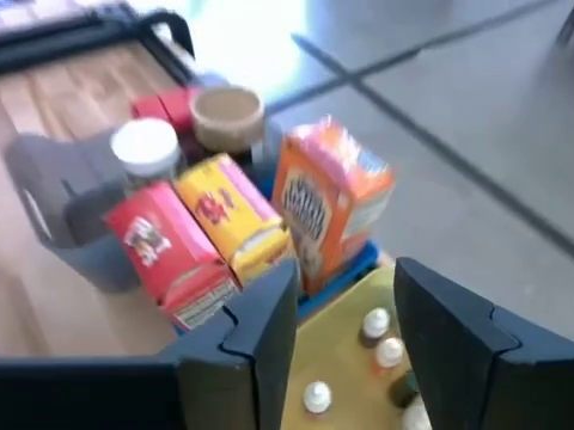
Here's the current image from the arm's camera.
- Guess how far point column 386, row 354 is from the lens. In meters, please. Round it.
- Approx. 0.3 metres.
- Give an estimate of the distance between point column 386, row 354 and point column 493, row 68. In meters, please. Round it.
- Approx. 2.3 metres.
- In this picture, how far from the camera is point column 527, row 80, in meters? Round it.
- Approx. 2.0 metres.
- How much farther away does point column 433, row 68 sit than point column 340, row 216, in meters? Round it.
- Approx. 1.9 metres.
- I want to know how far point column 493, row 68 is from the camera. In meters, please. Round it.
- Approx. 2.1 metres.
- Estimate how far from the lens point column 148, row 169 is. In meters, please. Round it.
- Approx. 0.3 metres.
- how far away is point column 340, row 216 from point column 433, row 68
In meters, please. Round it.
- Approx. 2.2 metres.
